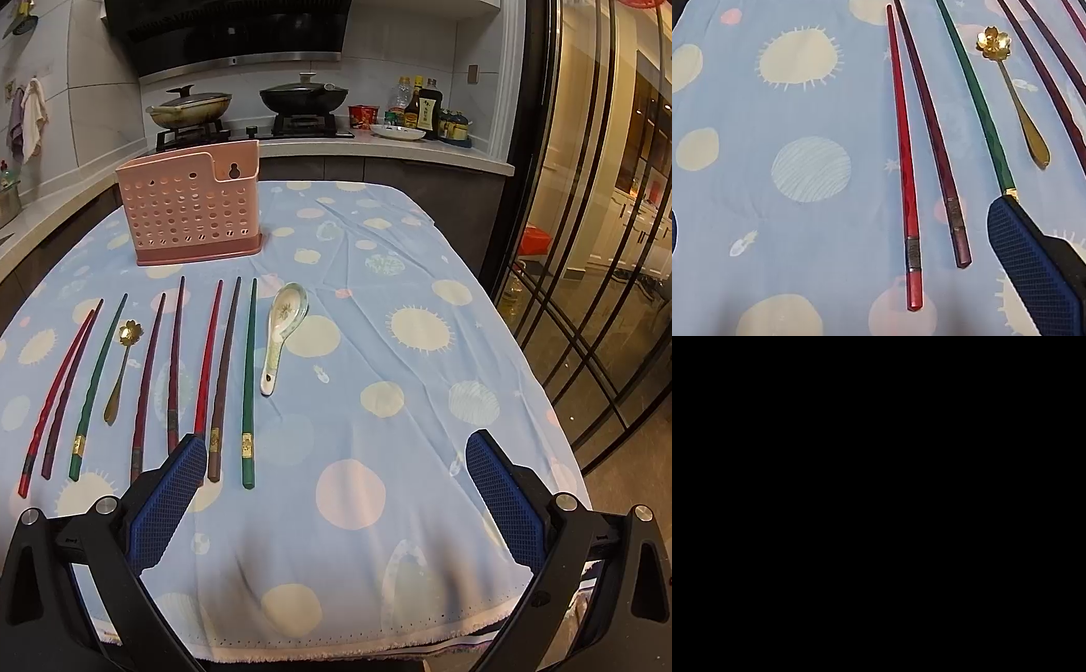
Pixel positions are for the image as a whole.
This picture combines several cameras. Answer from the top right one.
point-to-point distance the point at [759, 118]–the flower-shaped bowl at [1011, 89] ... 18.0 cm
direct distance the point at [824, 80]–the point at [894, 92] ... 5.2 cm
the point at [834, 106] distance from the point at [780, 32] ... 9.5 cm
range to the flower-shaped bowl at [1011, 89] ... 26.0 cm
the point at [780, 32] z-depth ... 29.4 cm
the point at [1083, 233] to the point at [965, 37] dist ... 17.4 cm
